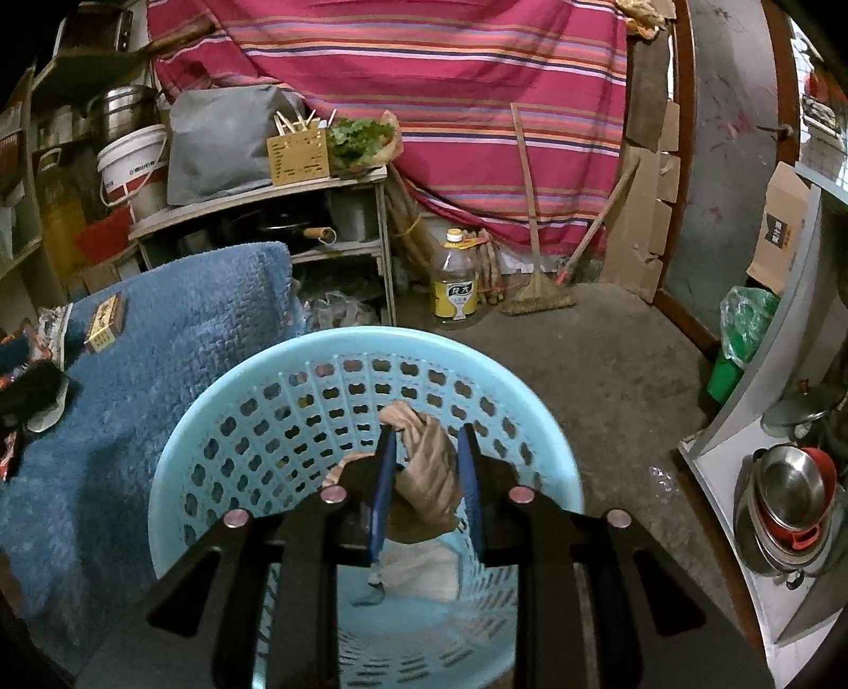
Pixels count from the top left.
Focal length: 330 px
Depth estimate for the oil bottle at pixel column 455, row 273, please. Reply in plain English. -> Somewhere near 106.0cm.
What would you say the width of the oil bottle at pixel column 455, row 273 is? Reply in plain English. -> About 15.5cm.
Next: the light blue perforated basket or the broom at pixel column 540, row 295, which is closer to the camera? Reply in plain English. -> It looks like the light blue perforated basket is nearer.
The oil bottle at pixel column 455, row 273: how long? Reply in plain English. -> It's about 33.9cm long.
